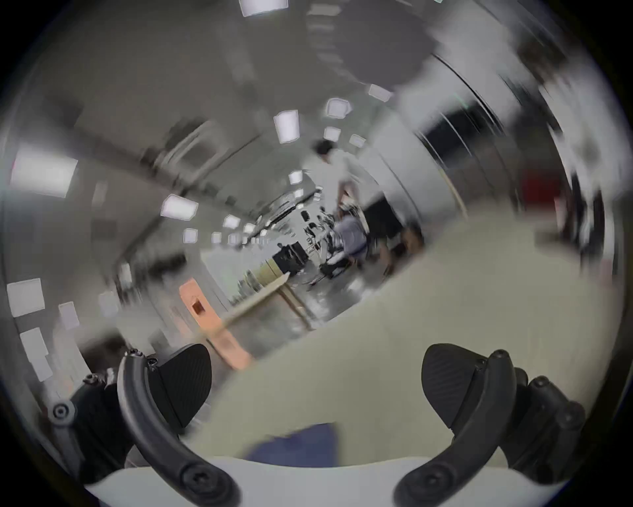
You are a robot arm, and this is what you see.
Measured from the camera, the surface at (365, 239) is 316.4 cm away.
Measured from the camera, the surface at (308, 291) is 430.3 cm away.
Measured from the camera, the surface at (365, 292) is 234.9 cm away.
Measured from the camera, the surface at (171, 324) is 543.7 cm away.
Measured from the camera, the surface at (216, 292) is 627.4 cm away.
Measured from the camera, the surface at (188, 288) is 622.5 cm away.
